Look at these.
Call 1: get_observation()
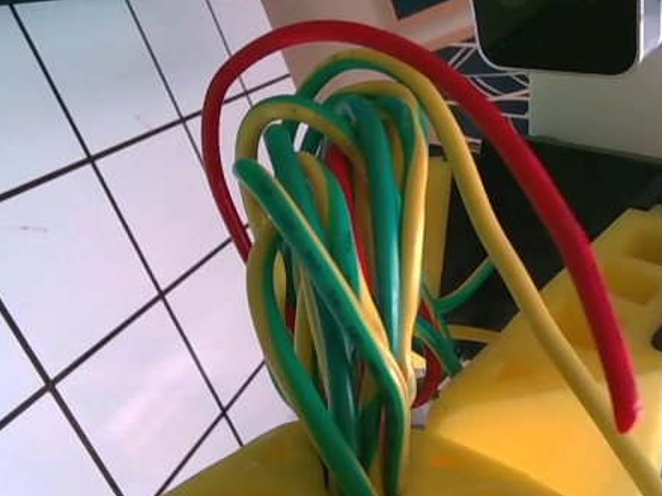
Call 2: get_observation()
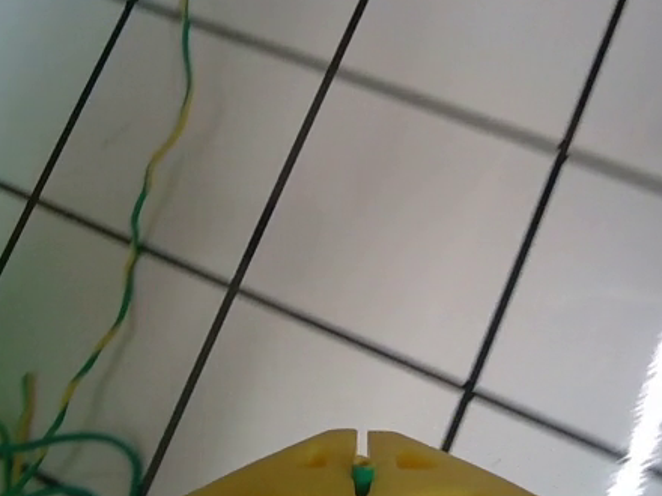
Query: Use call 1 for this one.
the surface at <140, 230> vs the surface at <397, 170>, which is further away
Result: the surface at <140, 230>
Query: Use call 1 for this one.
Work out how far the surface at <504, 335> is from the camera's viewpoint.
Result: 9.4 cm
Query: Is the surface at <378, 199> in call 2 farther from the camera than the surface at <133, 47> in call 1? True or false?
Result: false
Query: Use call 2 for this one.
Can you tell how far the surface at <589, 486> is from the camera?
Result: 20.9 cm
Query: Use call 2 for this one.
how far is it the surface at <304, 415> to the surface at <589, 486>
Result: 10.7 cm
